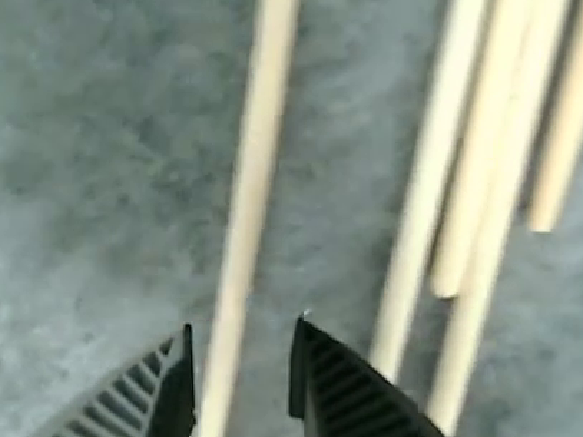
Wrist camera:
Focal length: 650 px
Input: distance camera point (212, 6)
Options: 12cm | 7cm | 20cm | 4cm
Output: 12cm
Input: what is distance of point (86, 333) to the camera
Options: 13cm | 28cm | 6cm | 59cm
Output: 13cm
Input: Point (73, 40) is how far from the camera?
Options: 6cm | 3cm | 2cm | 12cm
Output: 12cm
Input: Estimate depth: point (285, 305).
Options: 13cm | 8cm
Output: 13cm
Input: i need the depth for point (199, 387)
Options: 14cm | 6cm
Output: 14cm
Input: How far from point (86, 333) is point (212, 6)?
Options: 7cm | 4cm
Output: 7cm
